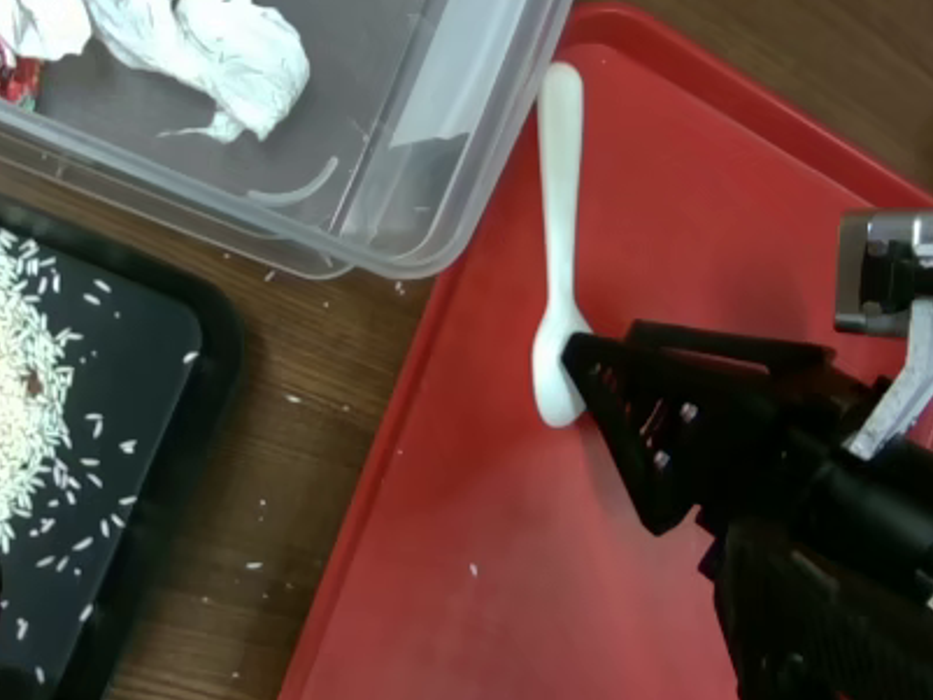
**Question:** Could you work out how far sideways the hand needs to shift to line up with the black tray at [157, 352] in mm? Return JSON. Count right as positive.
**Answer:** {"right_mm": -75}

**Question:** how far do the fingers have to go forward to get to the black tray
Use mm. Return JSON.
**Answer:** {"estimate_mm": 174}

